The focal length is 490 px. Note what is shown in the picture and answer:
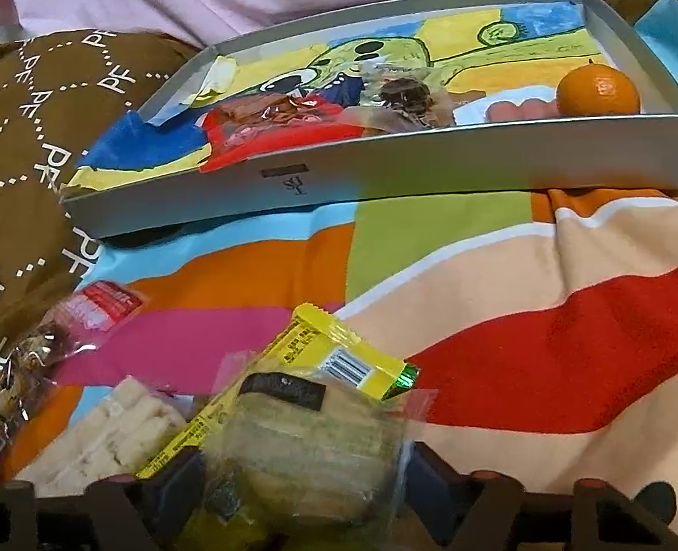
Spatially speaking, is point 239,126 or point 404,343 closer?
point 404,343

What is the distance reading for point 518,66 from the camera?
29.2 cm

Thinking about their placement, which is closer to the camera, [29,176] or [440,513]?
[440,513]

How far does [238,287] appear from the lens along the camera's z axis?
22.4cm

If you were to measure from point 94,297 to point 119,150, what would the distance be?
0.440 ft

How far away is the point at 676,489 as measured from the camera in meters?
0.09

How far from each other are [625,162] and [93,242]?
12.57 inches

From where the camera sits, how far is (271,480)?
0.13m

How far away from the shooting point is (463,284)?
0.19m

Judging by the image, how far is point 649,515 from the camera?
6.9 cm

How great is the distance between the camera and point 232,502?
0.14 m

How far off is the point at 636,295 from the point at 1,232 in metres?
0.37

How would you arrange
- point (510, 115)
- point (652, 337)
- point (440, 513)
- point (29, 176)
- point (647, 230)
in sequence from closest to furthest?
1. point (440, 513)
2. point (652, 337)
3. point (647, 230)
4. point (510, 115)
5. point (29, 176)

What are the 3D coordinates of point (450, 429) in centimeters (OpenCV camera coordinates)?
(4.0, 5.3, 16.2)

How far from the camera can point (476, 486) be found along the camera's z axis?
9.3 centimetres

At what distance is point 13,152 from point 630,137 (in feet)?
1.27

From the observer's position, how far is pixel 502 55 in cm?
31.1

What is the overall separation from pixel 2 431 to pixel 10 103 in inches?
11.50

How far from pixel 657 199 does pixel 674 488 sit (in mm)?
122

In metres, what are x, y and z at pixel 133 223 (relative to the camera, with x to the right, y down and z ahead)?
(-0.126, -0.035, 0.281)

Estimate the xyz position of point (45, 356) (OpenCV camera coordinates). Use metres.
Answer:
(-0.151, 0.038, 0.217)

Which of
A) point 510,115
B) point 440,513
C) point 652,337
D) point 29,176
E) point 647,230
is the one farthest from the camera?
point 29,176

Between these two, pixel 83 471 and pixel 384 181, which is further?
pixel 384 181
